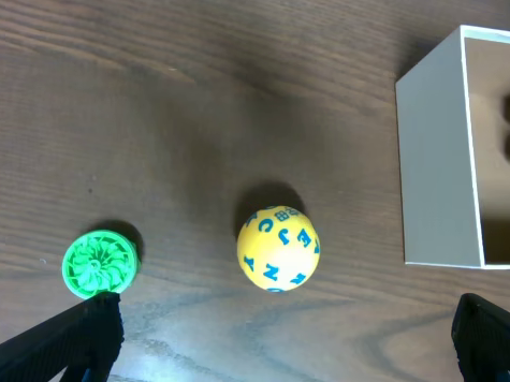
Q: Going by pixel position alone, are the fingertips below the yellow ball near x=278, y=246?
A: yes
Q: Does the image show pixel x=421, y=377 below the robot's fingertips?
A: yes
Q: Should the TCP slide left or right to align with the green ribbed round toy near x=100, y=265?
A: left
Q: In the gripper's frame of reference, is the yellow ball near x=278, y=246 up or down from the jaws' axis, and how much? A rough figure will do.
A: 7 centimeters down
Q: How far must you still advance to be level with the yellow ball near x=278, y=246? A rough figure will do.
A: 14 centimeters
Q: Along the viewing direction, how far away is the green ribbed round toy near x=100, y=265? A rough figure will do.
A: 26 centimeters
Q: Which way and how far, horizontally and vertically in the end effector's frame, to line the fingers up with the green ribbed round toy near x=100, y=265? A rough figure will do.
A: 13 centimeters to the left, 9 centimeters down
